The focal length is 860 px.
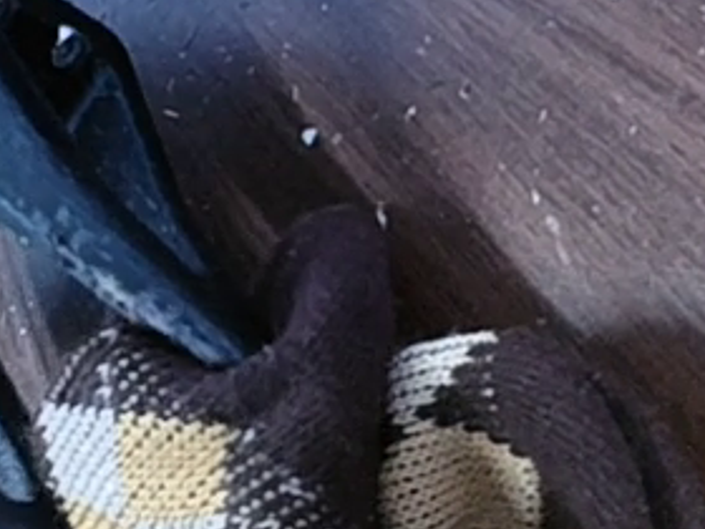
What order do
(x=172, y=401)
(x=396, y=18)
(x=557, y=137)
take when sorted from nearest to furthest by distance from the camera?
1. (x=172, y=401)
2. (x=557, y=137)
3. (x=396, y=18)

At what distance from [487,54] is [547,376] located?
0.050m

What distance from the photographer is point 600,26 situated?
0.368ft

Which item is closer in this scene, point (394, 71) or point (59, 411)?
point (59, 411)

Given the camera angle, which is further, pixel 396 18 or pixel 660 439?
pixel 396 18

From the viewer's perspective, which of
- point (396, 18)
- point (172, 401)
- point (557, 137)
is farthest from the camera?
point (396, 18)

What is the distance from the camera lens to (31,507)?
10.5cm

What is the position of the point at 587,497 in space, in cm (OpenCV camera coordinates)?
(2.6, 2.6, 9.2)

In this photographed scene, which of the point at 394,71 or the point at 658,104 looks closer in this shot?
the point at 658,104

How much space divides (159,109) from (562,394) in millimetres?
106

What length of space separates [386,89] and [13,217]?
0.208 feet

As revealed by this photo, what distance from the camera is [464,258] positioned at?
0.396 feet

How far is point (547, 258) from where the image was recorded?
0.113 m

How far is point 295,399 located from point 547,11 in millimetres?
66

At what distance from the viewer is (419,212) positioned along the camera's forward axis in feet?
0.415

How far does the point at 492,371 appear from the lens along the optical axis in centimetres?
10.0

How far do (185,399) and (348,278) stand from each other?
27mm

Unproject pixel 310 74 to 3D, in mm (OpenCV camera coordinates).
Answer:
(-7, -33, 144)

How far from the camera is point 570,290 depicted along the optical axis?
110mm

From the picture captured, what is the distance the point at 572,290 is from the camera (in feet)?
0.360

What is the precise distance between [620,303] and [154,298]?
0.057 metres

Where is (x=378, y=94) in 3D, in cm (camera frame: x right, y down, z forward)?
(0.4, -2.7, 13.4)

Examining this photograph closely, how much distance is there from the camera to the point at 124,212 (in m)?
0.100
